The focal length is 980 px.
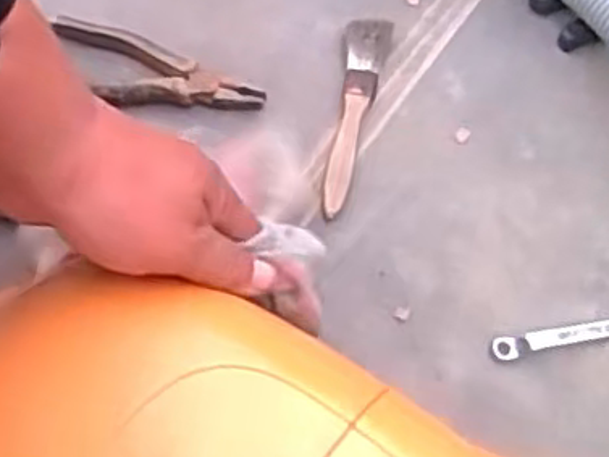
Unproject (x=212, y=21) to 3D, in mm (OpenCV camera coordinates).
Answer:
(-66, -148, 695)

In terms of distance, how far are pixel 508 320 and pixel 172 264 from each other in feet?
0.84

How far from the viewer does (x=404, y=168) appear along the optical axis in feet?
2.11

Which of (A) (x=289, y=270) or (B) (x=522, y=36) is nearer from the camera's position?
(A) (x=289, y=270)

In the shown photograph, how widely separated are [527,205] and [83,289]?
309 mm

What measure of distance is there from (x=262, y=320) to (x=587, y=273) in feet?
0.86

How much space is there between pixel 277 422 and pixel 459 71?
14.50 inches

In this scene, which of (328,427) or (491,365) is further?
(491,365)

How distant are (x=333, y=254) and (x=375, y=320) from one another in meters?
0.05

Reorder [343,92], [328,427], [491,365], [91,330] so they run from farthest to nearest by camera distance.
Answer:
[343,92]
[491,365]
[91,330]
[328,427]

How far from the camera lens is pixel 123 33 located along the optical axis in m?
0.69

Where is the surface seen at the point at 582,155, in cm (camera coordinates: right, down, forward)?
(18.2, -4.8, 64.3)

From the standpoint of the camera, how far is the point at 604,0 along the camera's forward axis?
65.8 cm

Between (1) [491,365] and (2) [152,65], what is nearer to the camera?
(1) [491,365]

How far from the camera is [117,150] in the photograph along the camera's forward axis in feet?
1.28

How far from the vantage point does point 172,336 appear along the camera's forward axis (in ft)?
1.34

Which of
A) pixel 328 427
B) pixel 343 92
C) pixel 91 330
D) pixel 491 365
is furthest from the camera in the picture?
pixel 343 92

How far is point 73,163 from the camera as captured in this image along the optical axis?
38.2 centimetres

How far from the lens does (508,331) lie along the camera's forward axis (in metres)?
0.59

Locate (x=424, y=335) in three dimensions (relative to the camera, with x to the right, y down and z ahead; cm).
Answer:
(7.1, 6.3, 59.2)

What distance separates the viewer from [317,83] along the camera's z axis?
67.2 cm

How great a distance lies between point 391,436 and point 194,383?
0.261 ft

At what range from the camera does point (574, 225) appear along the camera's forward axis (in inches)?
24.61
